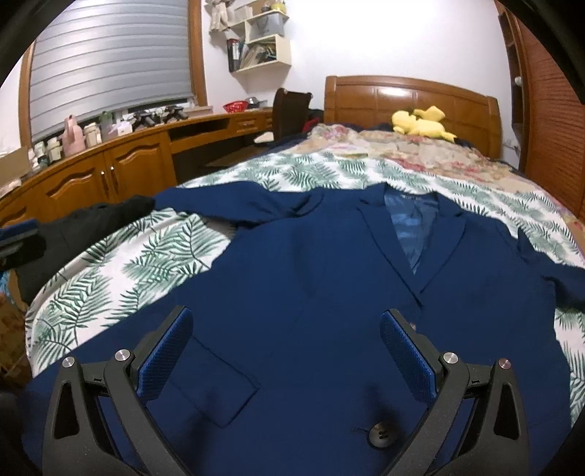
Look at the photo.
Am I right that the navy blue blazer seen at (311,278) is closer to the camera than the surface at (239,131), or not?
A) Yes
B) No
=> A) Yes
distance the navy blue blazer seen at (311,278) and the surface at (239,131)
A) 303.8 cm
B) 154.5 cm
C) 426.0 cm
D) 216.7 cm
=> B) 154.5 cm
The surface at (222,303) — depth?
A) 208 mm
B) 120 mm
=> A) 208 mm
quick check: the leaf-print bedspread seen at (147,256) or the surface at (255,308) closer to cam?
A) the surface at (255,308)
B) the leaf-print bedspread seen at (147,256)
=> A) the surface at (255,308)
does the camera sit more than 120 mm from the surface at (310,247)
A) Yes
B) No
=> A) Yes
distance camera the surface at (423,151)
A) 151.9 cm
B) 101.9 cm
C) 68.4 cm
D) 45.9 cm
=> B) 101.9 cm
